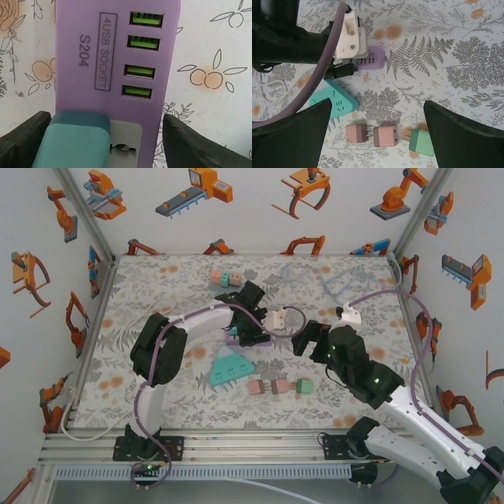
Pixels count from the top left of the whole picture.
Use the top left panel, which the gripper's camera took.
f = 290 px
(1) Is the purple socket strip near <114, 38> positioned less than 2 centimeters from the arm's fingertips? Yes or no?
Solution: no
